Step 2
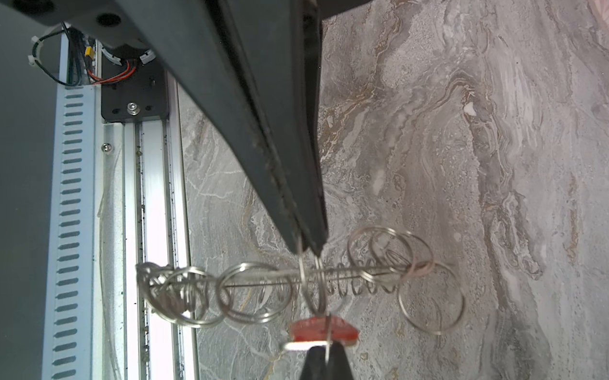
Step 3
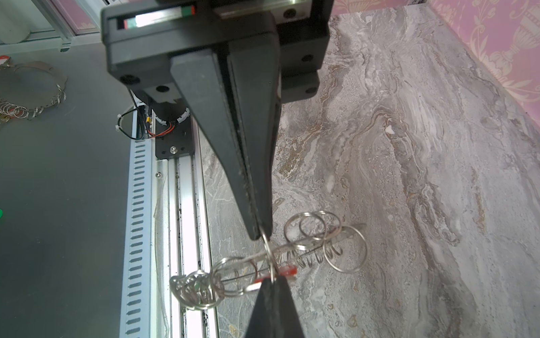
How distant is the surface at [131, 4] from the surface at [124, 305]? 37.7 cm
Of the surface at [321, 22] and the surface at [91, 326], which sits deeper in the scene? the surface at [91, 326]
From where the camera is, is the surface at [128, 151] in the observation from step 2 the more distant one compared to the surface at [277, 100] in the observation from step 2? yes
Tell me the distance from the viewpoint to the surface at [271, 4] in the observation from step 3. 9.5 cm
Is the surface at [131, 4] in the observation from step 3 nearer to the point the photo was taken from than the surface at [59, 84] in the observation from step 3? yes
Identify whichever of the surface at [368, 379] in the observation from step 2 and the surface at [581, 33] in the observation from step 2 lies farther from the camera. the surface at [581, 33] in the observation from step 2
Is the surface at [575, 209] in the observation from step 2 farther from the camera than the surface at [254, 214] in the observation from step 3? yes
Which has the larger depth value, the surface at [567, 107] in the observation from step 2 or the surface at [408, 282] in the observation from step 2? the surface at [567, 107] in the observation from step 2
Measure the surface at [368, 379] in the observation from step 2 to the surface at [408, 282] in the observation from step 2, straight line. 10.3 cm
